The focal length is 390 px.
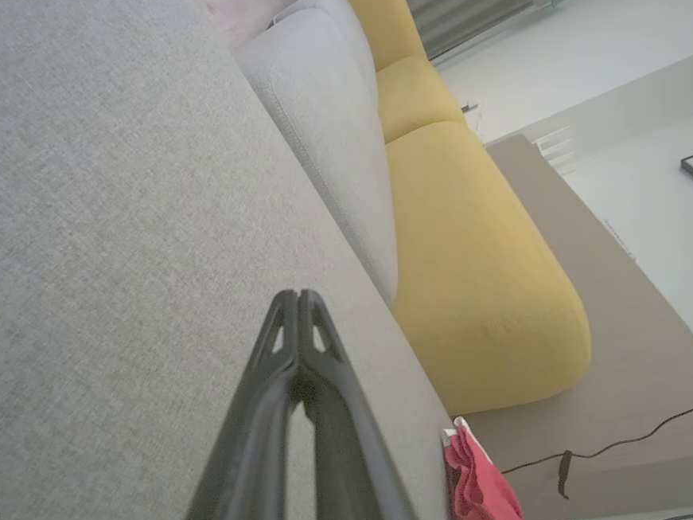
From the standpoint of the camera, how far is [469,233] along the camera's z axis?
3.345 feet

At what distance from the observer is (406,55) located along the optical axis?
8.627ft

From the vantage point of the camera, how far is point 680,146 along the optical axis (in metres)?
1.764

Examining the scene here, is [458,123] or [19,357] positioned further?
[458,123]

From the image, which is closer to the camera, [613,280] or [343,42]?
[613,280]

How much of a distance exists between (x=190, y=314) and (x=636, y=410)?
0.990 meters

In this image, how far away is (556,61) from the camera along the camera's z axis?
227.9 centimetres

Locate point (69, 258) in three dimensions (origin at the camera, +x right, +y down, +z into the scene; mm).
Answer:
(-114, -1, 147)

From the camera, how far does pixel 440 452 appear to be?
546mm

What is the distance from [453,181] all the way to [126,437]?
1.216 metres

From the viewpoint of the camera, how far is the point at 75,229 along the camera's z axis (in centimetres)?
15.3

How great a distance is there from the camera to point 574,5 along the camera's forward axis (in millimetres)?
2816

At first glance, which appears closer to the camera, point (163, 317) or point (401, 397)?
point (163, 317)

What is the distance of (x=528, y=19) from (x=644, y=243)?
7.755 ft

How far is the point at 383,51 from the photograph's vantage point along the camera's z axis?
262.1 cm

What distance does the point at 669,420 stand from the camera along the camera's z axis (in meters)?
0.821

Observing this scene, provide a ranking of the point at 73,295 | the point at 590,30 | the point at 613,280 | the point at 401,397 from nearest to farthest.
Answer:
1. the point at 73,295
2. the point at 401,397
3. the point at 613,280
4. the point at 590,30

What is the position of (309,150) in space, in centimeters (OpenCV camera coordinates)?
(-6.3, -18.2, 64.5)

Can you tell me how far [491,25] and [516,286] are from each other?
332.3 cm

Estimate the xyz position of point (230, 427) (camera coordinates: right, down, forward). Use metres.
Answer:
(-0.020, 0.028, 0.063)

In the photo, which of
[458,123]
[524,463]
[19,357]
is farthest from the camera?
[458,123]

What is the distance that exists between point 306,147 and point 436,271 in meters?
0.477

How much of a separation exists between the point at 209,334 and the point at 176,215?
0.070 m
